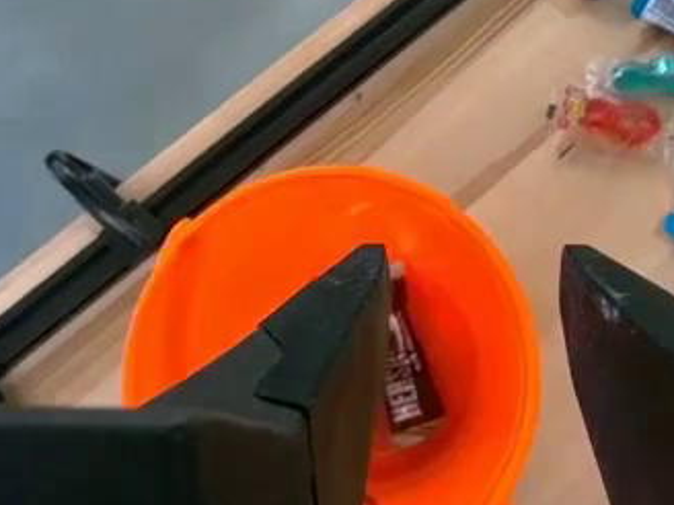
Q1. my fingertips and the orange cup at [214, 272]: how far apart in mm? Leave out the unit.
A1. 184

